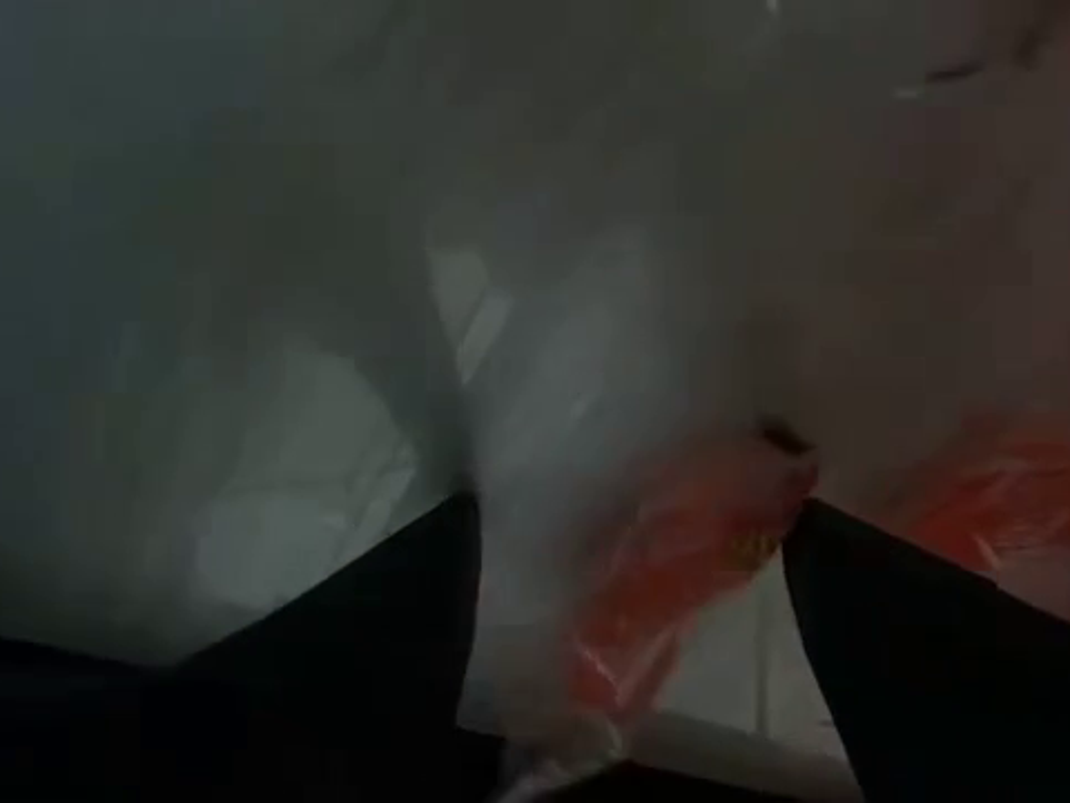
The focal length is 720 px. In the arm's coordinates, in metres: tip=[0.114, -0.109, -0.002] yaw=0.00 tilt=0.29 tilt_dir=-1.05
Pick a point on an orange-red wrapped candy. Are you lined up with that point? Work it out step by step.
Orange-red wrapped candy: at (669, 567)
Spot straight below the gripper: (640, 534)
Gap right in the image ≈ 0.005 m
Gap up in the image ≈ -0.006 m
Image right, in the arm's axes = (cos(yaw), sin(yaw)) = (cos(0.00), sin(0.00)) = (1.000, 0.000)
Image up, in the arm's axes = (-sin(yaw), cos(yaw)) = (0.000, 1.000)
Move = gap right × image right + gap up × image up = 0.005 × (1.000, 0.000) + (-0.006) × (0.000, 1.000) = (0.005, -0.006) m
Goal = tip + move = (0.114, -0.109) + (0.005, -0.006) = (0.119, -0.115) m
Length of the move = √(0.005² + (-0.006)²) = 0.008 m
Lined up (within 0.02 m)? 0.008 < 0.02, so yes
